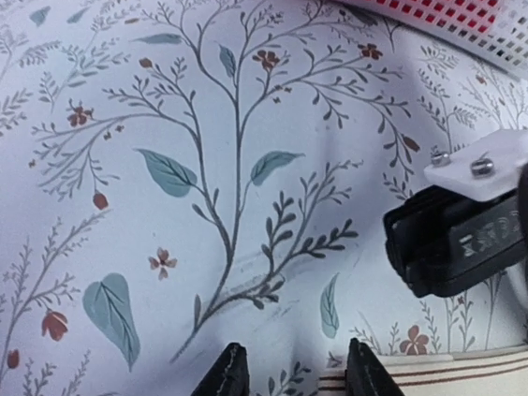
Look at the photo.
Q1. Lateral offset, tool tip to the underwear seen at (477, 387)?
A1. Should be 7.6 centimetres to the right.

